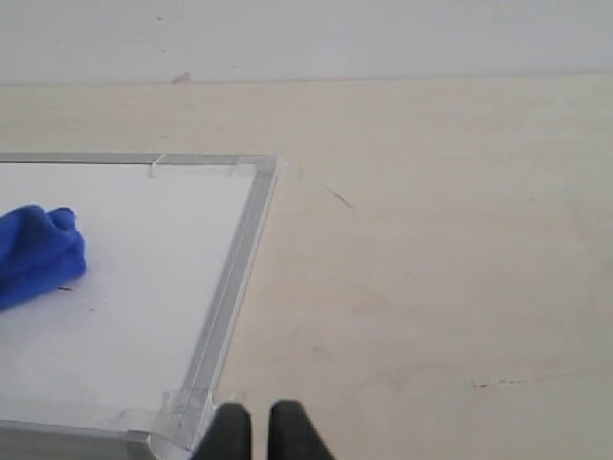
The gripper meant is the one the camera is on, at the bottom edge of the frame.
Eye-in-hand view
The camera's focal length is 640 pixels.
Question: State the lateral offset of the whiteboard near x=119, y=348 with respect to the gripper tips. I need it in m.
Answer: left: 0.082

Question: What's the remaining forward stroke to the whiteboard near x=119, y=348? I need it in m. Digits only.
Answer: 0.238

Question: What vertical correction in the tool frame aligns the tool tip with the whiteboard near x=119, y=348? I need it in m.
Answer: down: 0.099

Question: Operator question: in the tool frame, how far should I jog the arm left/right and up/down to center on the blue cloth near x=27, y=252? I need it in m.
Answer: left: 0.147, down: 0.056

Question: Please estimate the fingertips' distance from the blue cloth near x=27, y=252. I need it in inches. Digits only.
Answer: 12.9

